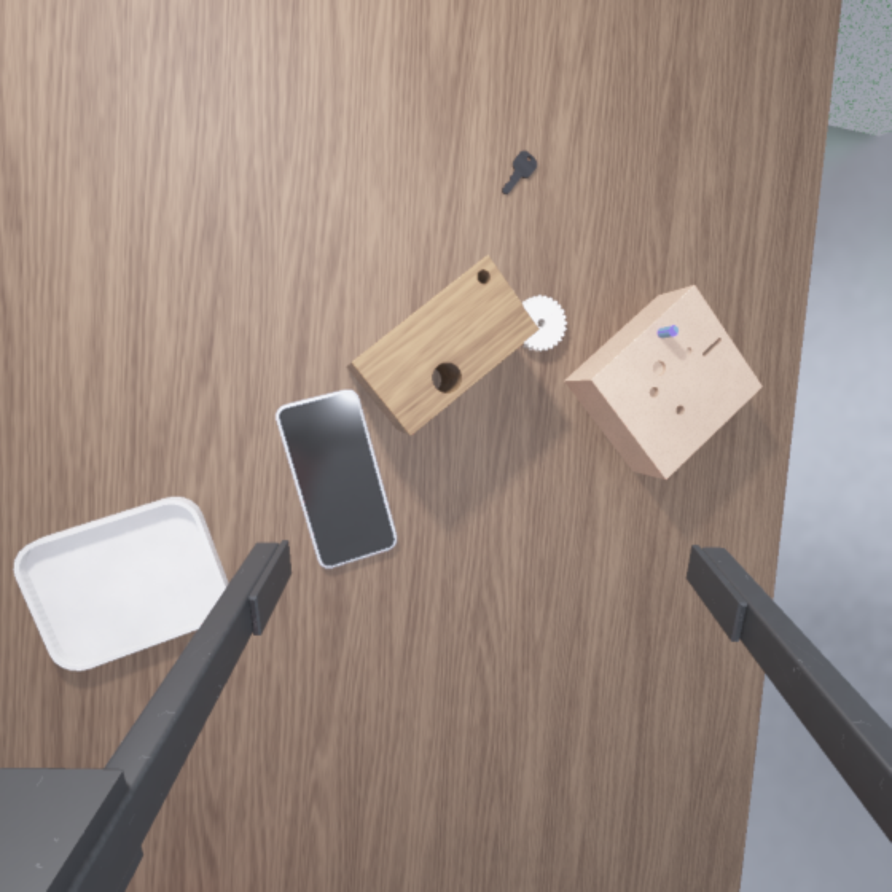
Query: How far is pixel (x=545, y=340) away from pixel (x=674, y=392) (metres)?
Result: 0.122 meters
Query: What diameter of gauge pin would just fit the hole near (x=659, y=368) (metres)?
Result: 0.013 meters
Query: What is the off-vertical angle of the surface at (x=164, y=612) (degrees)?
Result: 90°
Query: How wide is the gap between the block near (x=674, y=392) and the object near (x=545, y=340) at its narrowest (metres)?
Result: 0.034 meters
